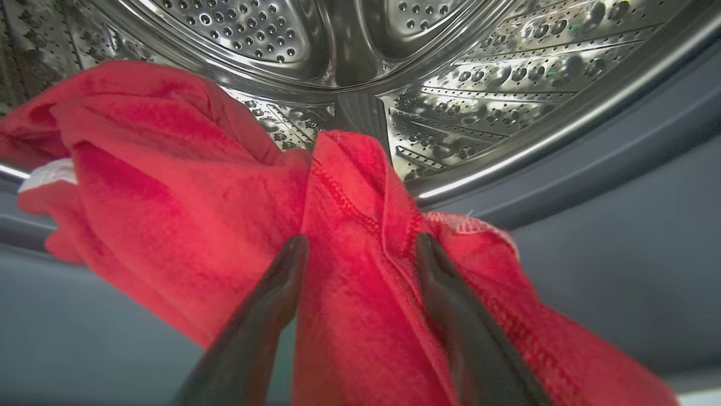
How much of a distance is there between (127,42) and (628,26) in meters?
0.446

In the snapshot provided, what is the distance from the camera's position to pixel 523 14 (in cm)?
25.0

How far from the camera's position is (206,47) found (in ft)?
1.031

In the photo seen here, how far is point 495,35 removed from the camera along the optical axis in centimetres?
27.1

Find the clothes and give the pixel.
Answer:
(168,186)

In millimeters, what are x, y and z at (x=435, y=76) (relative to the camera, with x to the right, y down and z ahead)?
(84, -155, 307)

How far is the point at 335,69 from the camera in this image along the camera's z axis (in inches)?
13.46

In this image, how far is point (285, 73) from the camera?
0.341 meters

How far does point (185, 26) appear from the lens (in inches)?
11.69

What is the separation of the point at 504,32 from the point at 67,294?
368 millimetres

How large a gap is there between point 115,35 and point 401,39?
0.999ft

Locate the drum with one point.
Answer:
(479, 84)

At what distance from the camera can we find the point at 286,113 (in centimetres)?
33.3

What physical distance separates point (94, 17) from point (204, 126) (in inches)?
10.55

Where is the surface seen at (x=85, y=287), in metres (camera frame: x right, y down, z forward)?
(-0.110, 0.029, 0.105)

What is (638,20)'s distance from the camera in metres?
0.175
